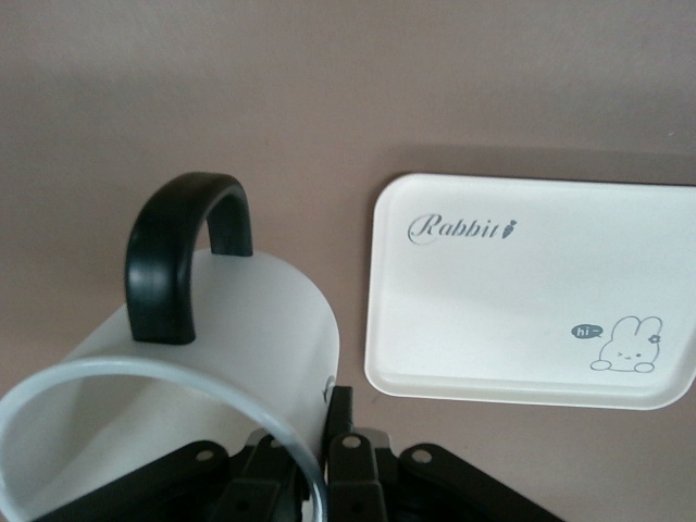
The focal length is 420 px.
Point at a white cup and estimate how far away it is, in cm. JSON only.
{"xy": [126, 401], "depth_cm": 16.7}
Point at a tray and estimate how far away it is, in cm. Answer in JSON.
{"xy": [520, 290], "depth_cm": 37.0}
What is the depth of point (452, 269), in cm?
36.3
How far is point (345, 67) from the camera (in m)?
0.301
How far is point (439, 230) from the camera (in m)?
0.348
